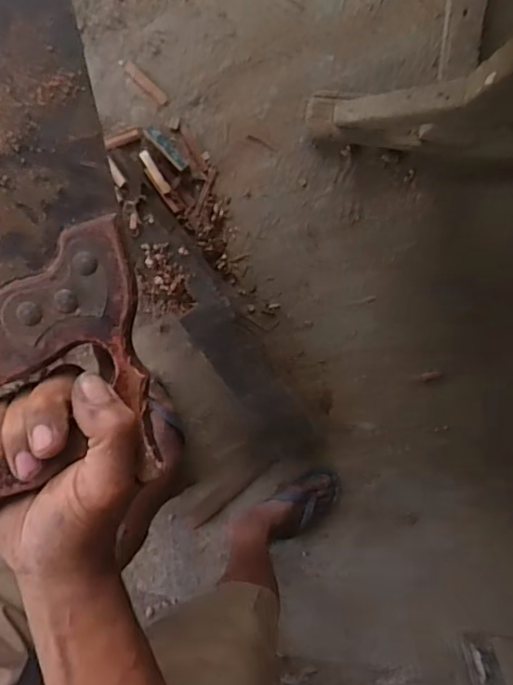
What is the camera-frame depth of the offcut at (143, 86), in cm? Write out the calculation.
Opposite edges: (123, 64), (167, 104)
True size across the view: about 11.9 cm
Size in the image = sqrt((167 - 123)^2 + (104 - 64)^2) = 59 px
Focal length: about 530 px
Distance = focal length * true size / size in the image = 530 * 11.9 / 59 = 106.9 cm
